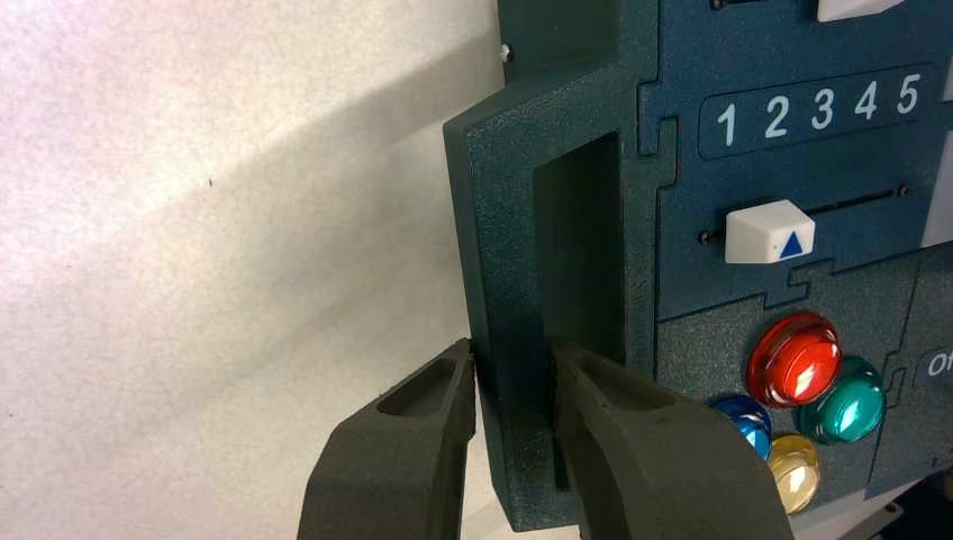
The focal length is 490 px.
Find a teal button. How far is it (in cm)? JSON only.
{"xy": [842, 416], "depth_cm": 16.0}
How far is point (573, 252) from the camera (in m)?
0.141
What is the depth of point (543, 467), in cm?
13.8
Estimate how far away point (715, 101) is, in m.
0.117
